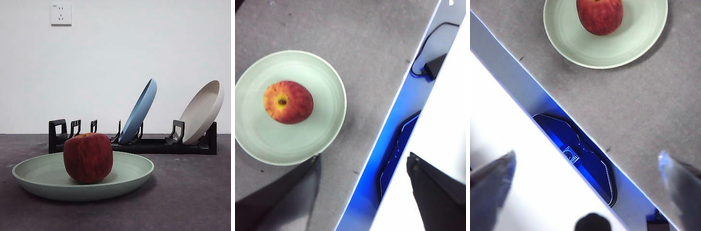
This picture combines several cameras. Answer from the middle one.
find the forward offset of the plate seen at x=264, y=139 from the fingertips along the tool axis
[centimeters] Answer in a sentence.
Along the gripper's pointing direction, the plate seen at x=264, y=139 lies ahead of the fingertips by 22.5 centimeters.
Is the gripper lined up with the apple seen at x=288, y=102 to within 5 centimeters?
No.
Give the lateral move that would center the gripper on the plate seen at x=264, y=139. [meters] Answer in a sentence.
The lateral shift required before the jaws line up with the plate seen at x=264, y=139 is 0.171 meters left.
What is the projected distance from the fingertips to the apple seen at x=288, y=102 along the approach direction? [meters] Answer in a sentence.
To be level with the apple seen at x=288, y=102, the gripper must still advance 0.200 meters.
